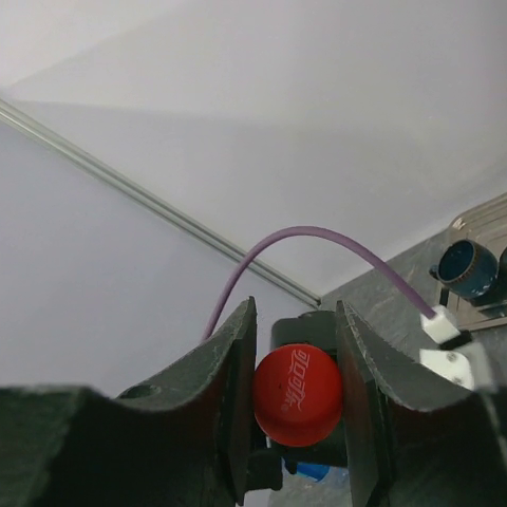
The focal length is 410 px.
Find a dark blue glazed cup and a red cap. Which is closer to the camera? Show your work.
Dark blue glazed cup: pixel (466, 269), depth ≈ 61.1 cm
Red cap: pixel (297, 386), depth ≈ 12.0 cm
Depths: 12.0 < 61.1
Closer to the camera: red cap
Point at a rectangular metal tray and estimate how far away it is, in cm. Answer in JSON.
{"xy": [493, 222], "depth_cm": 71.3}
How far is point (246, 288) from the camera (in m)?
1.090
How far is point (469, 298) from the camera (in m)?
0.647
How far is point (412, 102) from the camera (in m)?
0.673
